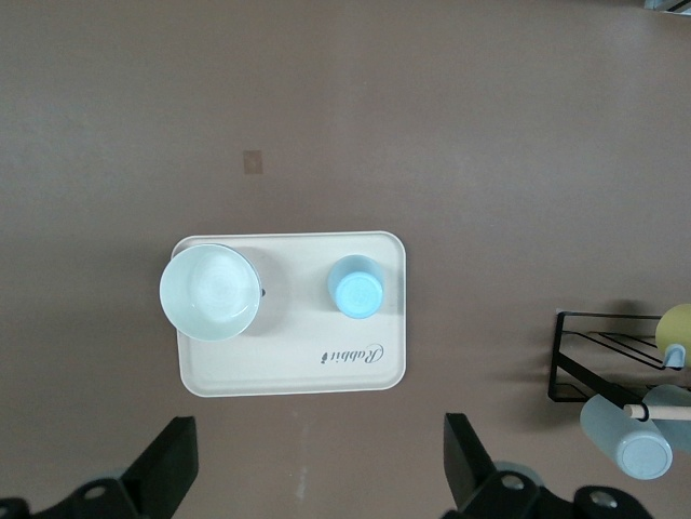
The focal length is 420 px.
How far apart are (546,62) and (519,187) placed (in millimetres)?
166

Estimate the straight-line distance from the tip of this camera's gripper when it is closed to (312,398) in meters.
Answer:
0.45

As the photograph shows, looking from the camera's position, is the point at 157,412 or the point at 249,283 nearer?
the point at 249,283

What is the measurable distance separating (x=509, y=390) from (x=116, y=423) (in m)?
0.56

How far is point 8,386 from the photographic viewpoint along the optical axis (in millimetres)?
565

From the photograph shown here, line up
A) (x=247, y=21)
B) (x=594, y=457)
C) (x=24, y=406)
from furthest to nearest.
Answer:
(x=594, y=457) → (x=24, y=406) → (x=247, y=21)

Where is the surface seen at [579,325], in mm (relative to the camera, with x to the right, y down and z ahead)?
(331, 89, 597)

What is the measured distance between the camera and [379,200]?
56.1cm

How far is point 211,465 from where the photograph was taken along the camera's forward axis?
1.951 feet

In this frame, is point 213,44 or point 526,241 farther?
point 526,241

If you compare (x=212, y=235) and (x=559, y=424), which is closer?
(x=212, y=235)

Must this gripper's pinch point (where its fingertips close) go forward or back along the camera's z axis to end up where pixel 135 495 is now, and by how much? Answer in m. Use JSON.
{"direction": "back", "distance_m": 0.055}

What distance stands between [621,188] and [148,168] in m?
0.64

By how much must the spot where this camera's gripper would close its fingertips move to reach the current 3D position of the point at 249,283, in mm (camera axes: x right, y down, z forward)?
(-118, -37, 378)

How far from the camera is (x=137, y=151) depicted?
53.5 centimetres

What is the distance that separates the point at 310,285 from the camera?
56.8 cm

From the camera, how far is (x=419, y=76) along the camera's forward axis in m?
0.54

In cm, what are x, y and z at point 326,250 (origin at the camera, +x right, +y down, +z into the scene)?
(-3.0, -1.9, 56.4)

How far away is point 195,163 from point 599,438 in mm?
599

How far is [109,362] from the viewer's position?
22.37 inches

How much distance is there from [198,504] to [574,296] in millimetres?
619

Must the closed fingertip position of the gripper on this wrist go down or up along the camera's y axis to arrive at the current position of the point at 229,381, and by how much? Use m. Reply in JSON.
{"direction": "down", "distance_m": 0.100}

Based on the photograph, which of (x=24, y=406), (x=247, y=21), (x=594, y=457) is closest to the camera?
(x=247, y=21)

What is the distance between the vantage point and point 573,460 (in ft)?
2.05

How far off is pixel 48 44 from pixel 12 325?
364 mm

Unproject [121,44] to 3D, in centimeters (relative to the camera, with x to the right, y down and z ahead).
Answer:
(-28.4, -27.4, 51.8)

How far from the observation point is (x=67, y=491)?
0.59 metres
